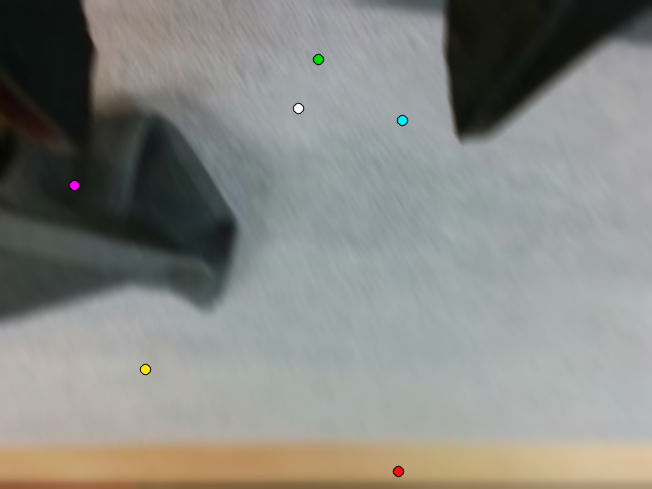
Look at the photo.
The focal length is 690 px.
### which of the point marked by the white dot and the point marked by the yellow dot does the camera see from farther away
the point marked by the yellow dot

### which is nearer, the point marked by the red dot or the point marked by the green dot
the point marked by the green dot

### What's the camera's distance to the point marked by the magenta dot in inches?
11.3 inches

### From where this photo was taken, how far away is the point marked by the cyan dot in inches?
12.9 inches

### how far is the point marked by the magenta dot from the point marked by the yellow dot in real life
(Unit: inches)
5.0 inches

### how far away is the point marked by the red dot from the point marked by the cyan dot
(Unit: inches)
9.2 inches

